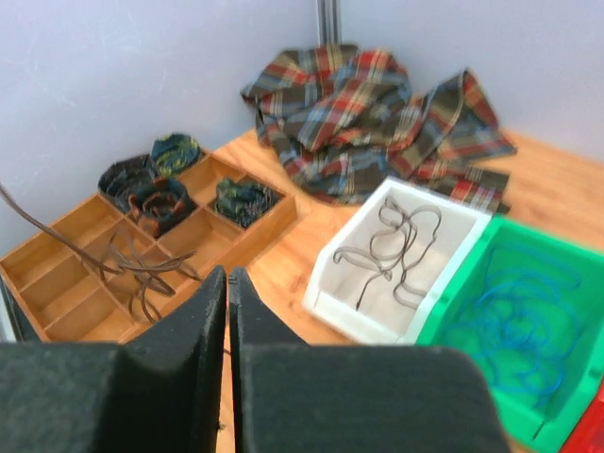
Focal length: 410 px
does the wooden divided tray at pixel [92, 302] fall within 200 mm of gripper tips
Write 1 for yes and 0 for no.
0
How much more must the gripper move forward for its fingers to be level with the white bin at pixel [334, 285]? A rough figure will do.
Approx. 163 mm.
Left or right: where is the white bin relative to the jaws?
Right.
